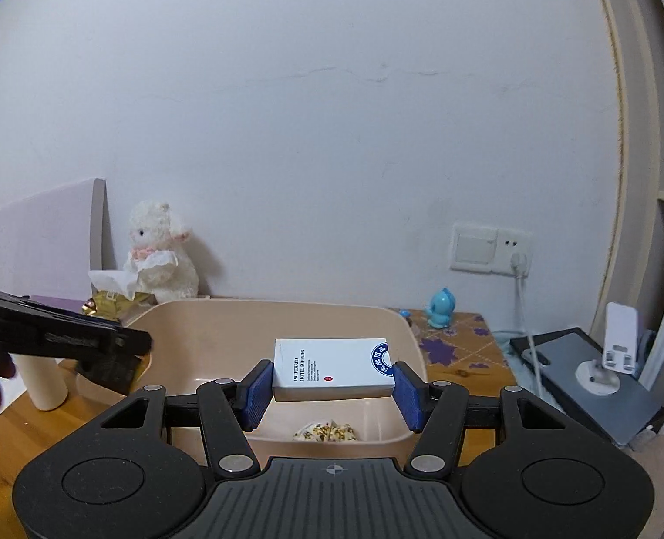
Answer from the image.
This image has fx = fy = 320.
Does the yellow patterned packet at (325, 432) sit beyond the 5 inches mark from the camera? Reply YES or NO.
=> YES
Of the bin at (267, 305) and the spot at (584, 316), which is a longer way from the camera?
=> the spot at (584, 316)
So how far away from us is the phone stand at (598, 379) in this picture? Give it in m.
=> 0.401 metres
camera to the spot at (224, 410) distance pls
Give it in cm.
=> 7.7 centimetres
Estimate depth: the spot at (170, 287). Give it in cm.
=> 56.2 centimetres
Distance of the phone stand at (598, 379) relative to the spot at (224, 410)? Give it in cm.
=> 61.1 centimetres
